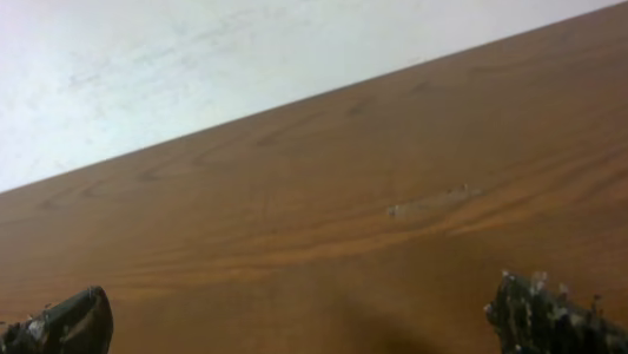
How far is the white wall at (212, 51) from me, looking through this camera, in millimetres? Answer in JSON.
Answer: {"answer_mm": 568}
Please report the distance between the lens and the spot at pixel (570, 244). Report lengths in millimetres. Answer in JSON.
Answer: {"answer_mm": 277}
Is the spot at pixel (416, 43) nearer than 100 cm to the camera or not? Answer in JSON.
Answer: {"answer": true}
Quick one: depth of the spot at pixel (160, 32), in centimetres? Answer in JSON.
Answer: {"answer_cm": 55.2}
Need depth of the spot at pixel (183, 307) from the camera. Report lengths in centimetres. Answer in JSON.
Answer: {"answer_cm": 33.4}
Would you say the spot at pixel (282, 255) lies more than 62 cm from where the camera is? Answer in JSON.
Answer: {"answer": false}
